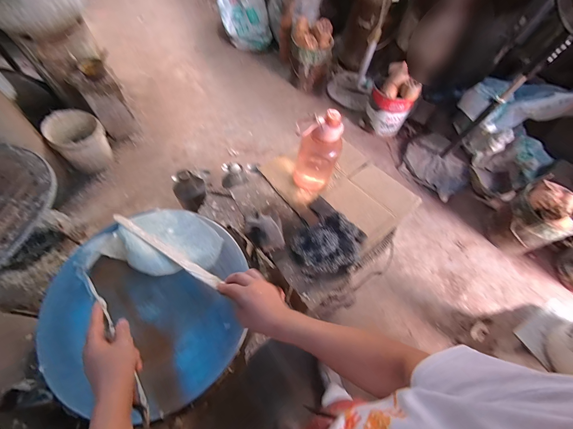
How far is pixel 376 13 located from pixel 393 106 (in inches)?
30.96

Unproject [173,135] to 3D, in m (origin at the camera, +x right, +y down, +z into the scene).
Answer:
(-0.775, -0.543, 1.820)

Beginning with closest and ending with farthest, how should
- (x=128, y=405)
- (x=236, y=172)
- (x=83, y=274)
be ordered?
(x=128, y=405), (x=83, y=274), (x=236, y=172)

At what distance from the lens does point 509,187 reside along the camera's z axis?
1.699 meters

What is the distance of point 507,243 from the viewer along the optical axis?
1499 mm

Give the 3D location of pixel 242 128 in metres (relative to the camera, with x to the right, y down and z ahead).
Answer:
(-0.328, -0.638, 1.965)

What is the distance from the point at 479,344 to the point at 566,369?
0.382m

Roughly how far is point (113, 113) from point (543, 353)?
234.8 centimetres

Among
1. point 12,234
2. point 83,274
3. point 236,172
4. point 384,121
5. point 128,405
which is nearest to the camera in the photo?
point 128,405

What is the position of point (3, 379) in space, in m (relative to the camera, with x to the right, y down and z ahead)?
(-1.238, 0.724, 1.163)

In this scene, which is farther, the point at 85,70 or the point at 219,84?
the point at 219,84

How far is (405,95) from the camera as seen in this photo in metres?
1.693

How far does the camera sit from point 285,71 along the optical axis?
241.5cm

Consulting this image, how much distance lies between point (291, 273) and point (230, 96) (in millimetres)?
1858

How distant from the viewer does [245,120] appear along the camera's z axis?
2003 millimetres

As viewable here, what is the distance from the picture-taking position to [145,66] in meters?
2.175

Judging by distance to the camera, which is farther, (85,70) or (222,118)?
(222,118)

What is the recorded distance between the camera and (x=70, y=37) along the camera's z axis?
1.431 meters

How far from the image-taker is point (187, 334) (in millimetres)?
482

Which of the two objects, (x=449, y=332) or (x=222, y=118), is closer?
(x=449, y=332)

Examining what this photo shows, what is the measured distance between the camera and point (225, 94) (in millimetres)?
2099

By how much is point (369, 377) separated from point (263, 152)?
164.4 cm

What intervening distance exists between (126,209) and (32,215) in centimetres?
103.1
